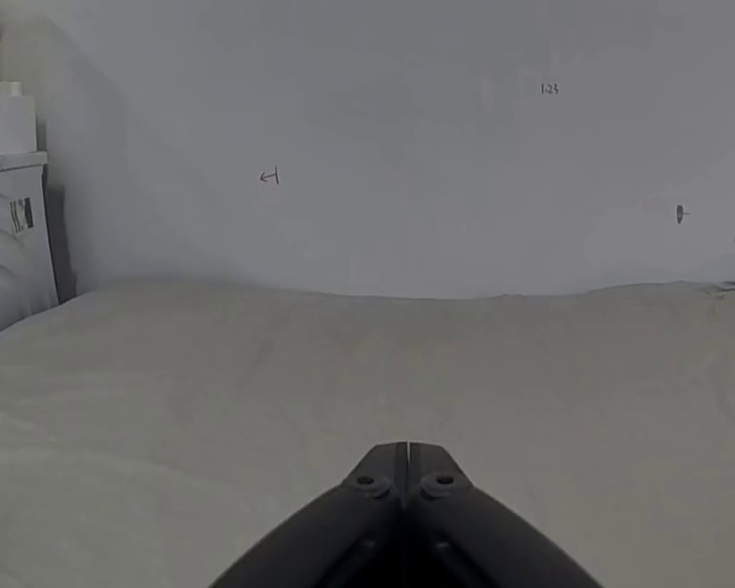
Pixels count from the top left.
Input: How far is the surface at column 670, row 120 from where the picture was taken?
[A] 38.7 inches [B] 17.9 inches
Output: [A]
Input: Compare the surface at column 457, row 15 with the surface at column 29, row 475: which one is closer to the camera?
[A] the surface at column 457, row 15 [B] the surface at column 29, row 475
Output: [B]
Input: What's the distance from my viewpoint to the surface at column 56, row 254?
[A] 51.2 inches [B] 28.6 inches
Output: [A]
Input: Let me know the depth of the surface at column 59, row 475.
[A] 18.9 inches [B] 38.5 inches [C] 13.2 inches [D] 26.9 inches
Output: [A]
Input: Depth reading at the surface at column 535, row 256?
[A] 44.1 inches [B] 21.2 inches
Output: [A]
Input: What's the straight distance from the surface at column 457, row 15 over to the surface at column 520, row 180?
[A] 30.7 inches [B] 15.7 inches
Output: [B]
